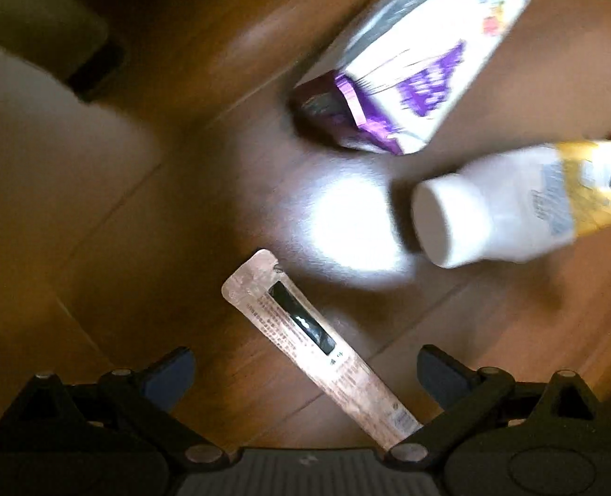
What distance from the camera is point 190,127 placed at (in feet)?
0.48

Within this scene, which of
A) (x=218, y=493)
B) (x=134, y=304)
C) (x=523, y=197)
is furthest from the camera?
(x=134, y=304)

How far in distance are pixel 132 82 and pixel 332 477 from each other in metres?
0.17

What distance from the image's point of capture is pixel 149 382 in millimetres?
95

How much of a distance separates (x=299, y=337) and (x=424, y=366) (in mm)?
65

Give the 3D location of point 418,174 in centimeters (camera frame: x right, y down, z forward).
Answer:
(5.6, -3.7, 16.5)

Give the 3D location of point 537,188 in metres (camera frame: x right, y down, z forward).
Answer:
(0.104, -0.028, 0.132)

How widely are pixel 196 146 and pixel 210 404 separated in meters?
0.13

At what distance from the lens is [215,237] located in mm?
157

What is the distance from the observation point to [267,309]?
16.5cm

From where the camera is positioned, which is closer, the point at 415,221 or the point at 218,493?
the point at 218,493

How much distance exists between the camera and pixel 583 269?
0.624ft

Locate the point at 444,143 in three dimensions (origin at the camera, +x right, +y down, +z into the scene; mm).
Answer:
(71, -55, 165)

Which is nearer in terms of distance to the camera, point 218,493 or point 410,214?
point 218,493

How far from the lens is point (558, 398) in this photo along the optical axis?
0.07 metres

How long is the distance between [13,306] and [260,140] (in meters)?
0.16

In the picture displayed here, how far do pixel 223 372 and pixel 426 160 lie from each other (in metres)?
0.15

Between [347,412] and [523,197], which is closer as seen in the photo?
[523,197]

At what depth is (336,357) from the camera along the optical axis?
17.2cm

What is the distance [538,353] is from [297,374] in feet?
0.54

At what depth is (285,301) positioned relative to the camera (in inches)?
6.51

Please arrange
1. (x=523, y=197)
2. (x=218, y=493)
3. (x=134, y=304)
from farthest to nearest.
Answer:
1. (x=134, y=304)
2. (x=523, y=197)
3. (x=218, y=493)

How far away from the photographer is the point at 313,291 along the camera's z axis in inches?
6.54
